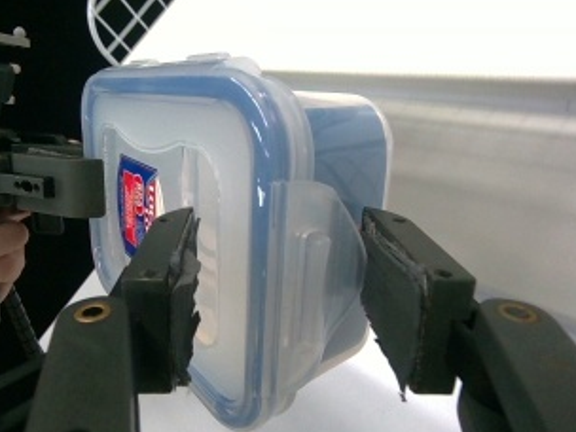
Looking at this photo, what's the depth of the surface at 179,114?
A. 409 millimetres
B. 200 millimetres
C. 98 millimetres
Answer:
C.
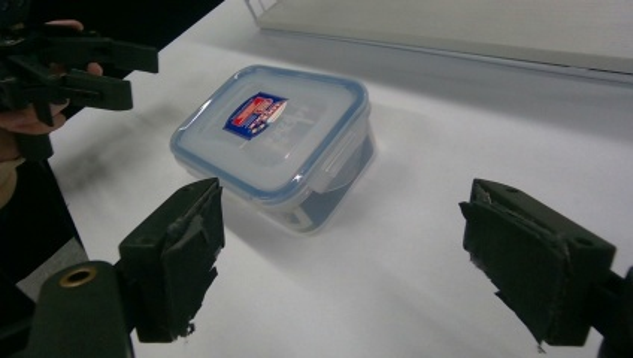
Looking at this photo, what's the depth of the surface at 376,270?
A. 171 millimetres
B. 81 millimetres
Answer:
A.
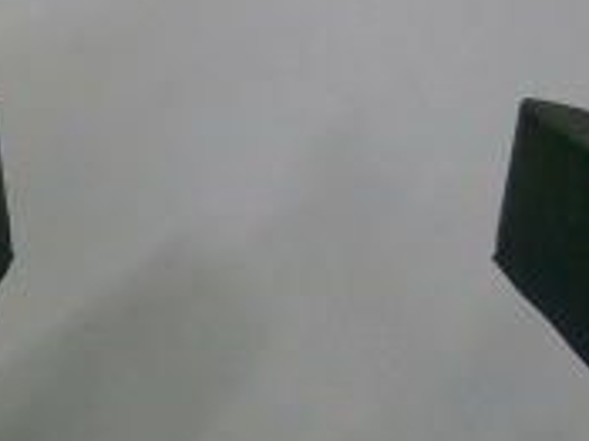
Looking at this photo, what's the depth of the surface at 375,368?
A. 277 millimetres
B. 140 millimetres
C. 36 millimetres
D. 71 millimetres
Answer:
B.
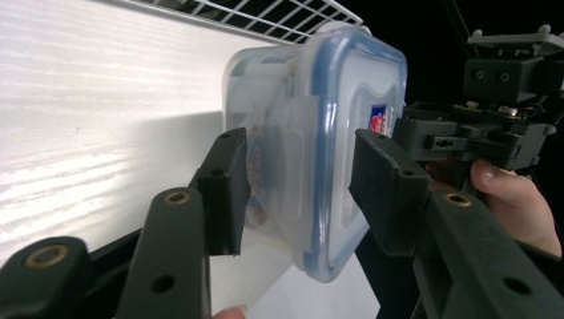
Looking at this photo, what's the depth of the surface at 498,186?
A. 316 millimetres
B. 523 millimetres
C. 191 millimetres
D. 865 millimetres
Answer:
C.
